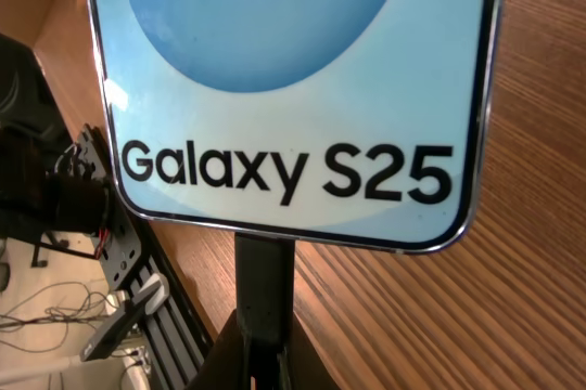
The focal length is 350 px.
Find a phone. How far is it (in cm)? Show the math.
Position in the image: (297, 107)
Edge pixels: (107, 126), (485, 126)
Apparent span = 485 − 107 = 378 px
Physical span ≈ 6.7 cm
Distance from the camera = focal length × physical span / apparent span = 350 × 6.7 / 378 = 6.2 cm
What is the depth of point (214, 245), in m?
0.323
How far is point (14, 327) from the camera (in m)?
2.191
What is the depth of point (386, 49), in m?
0.050
